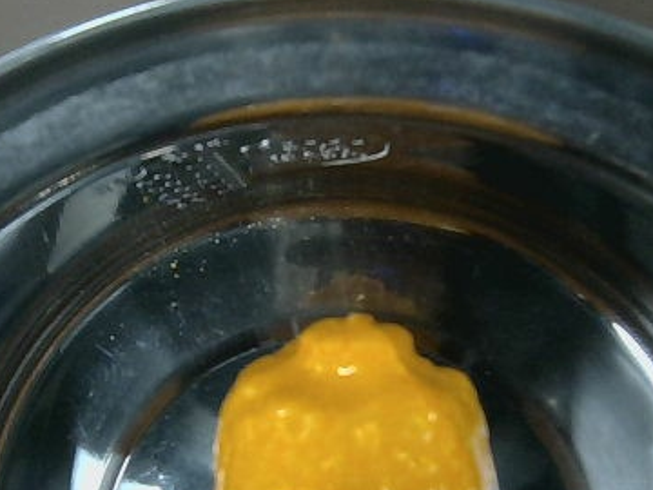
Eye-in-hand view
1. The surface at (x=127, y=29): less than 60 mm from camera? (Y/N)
N
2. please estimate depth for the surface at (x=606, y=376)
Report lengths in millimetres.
roughly 197 mm
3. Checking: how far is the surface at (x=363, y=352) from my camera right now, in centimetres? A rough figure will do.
roughly 14 cm
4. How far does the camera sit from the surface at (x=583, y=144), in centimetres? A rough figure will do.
roughly 14 cm
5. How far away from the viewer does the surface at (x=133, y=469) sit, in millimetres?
roughly 215 mm
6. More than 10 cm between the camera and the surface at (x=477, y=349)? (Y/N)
Y
